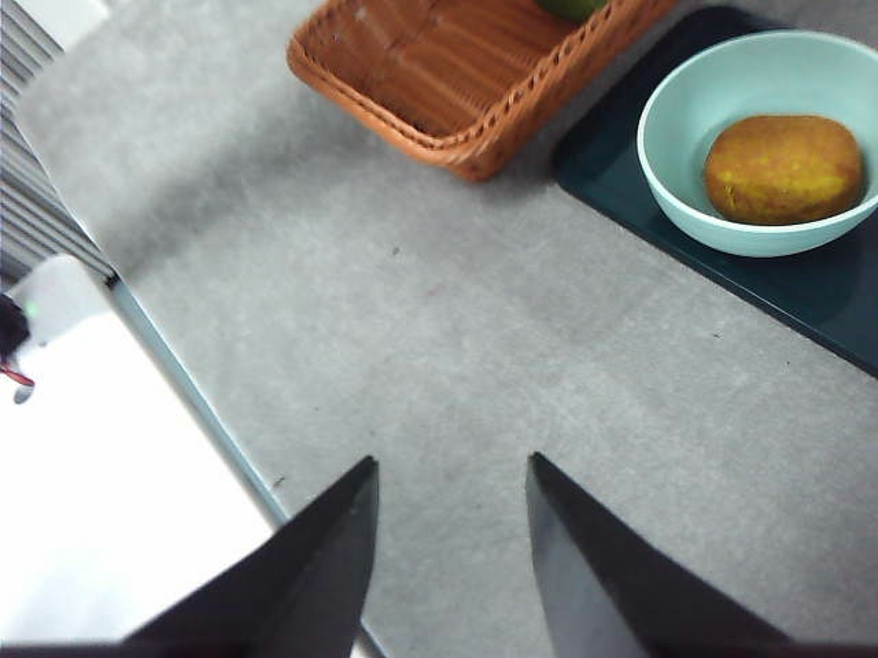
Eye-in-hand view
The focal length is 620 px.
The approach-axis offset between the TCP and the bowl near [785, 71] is 0.241 m.
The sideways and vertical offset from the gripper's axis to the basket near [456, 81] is 0.004 m right and 0.076 m up.
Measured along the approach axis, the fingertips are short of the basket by 0.369 m.
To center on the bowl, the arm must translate right.
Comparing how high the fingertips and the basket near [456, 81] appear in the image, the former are lower.
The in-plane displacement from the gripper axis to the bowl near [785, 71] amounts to 0.172 m right and 0.079 m up.
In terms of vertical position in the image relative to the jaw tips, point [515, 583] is further down.
